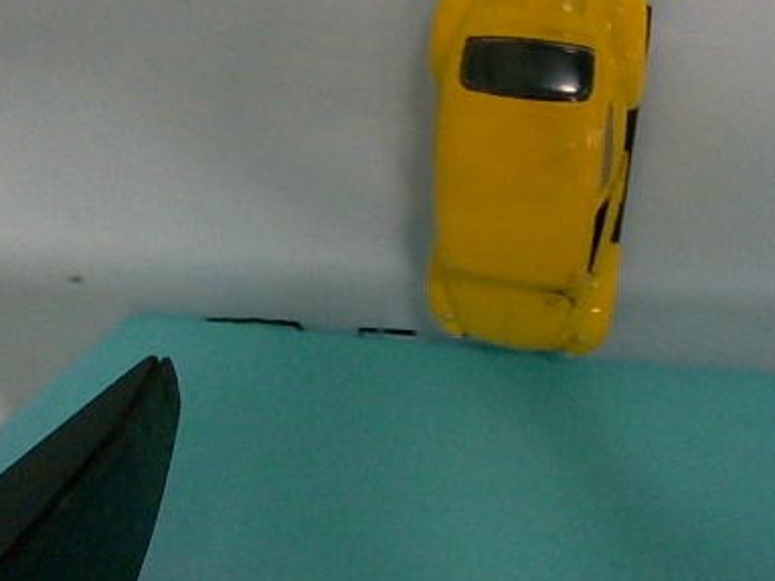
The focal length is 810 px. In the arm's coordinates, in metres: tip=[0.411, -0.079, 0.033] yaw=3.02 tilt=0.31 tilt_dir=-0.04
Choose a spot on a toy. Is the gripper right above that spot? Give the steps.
Toy: at (539, 130)
Spot straight below the gripper: (568, 131)
Gap right in the picture ≈ -0.006 m
Gap up in the picture ≈ -0.001 m
Picture right, in the arm's axes = (cos(yaw), sin(yaw)) = (cos(3.02), sin(3.02)) = (-0.993, 0.121)
Picture up, in the arm's axes = (-sin(yaw), cos(yaw)) = (-0.121, -0.993)
Move = gap right · picture right + gap up · picture up = -0.006 · (-0.993, 0.121) + (-0.001) · (-0.121, -0.993) = (0.006, 0.000) m
Goal = tip + move = (0.411, -0.079) + (0.006, 0.000) = (0.417, -0.079) m
Distance to move = √(0.006² + 0.000²) = 0.006 m
Lined up (within 0.02 m)? 0.006 < 0.02, so yes
